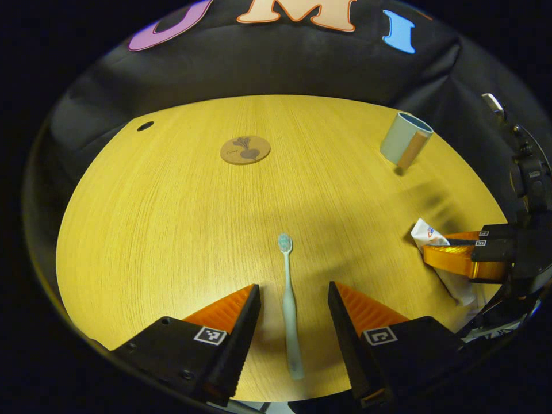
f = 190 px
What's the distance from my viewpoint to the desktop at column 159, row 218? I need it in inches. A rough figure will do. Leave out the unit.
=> 8
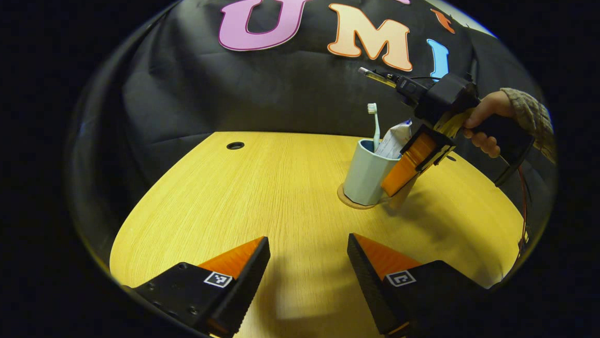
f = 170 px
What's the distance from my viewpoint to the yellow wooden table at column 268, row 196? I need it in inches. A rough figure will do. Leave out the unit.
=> 11
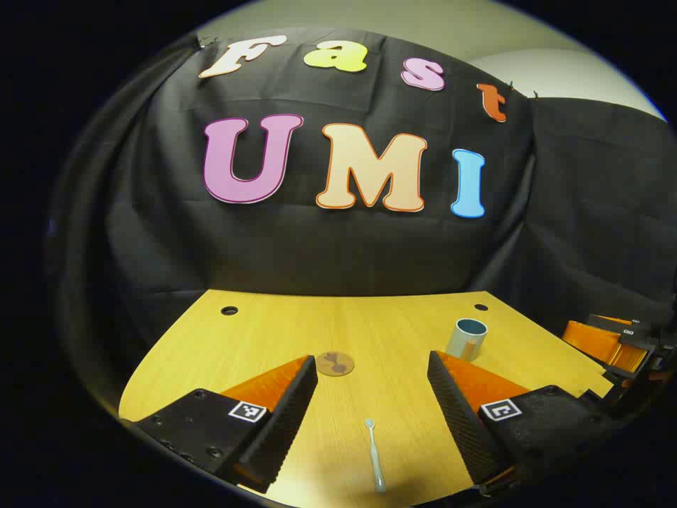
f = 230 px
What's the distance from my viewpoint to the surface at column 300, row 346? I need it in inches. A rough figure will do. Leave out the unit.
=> 19
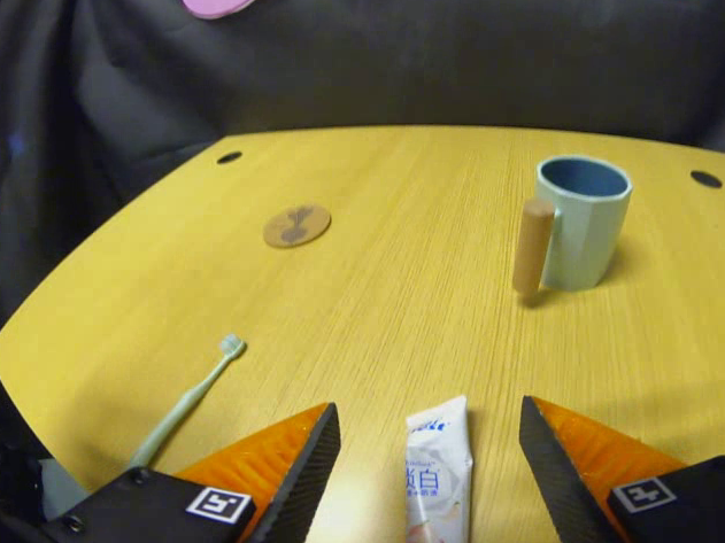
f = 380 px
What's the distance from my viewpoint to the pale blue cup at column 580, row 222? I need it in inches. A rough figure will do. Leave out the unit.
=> 9
